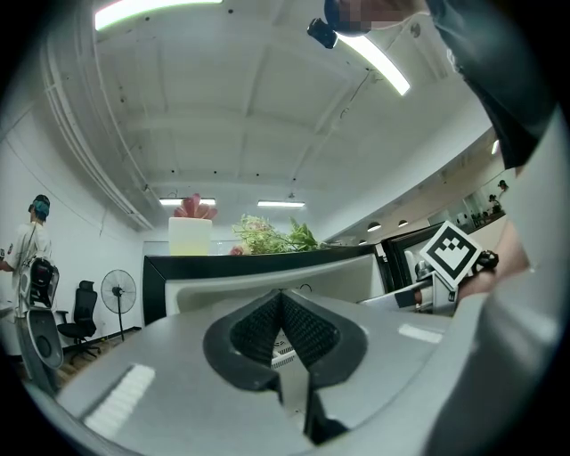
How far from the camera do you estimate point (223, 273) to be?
121mm

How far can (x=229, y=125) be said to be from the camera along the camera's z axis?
7.130 ft

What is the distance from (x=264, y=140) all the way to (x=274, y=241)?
3.139 m

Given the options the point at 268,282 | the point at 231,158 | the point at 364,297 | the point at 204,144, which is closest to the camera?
the point at 268,282

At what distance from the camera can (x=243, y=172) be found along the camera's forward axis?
11.197 feet

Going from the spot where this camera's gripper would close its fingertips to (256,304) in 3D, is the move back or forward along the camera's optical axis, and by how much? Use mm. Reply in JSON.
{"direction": "back", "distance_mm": 27}

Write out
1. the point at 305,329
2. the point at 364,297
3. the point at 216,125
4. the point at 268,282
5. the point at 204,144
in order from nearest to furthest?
1. the point at 305,329
2. the point at 268,282
3. the point at 364,297
4. the point at 216,125
5. the point at 204,144

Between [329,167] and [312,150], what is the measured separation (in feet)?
3.086

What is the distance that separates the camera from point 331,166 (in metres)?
3.663

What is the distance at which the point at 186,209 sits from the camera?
0.472 feet

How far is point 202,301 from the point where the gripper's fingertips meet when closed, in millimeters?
95

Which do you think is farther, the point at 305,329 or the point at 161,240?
the point at 161,240

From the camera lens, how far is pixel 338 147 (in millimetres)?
3050

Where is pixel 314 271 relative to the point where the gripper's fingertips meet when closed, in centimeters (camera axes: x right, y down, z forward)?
(3.5, 1.0, 7.1)

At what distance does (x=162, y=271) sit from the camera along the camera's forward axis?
0.092 meters

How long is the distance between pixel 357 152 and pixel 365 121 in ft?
3.267

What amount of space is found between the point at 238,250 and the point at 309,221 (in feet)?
16.976

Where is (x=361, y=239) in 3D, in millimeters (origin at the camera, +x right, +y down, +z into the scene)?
(3136, 525, 5018)

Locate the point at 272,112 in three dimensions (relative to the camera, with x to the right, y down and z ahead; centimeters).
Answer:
(-22.8, -218.2, 212.1)

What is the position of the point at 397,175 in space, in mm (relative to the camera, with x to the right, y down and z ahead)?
(2778, -1235, 2598)

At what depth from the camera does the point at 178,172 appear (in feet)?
9.171

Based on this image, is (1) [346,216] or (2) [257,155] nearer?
(2) [257,155]

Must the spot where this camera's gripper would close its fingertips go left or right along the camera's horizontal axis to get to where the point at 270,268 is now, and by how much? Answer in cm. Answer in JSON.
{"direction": "left", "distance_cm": 2.4}

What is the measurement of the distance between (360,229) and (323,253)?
5.130 meters

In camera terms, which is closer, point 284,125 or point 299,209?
point 284,125

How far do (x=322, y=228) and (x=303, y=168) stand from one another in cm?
253.1

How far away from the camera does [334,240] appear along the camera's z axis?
5070mm
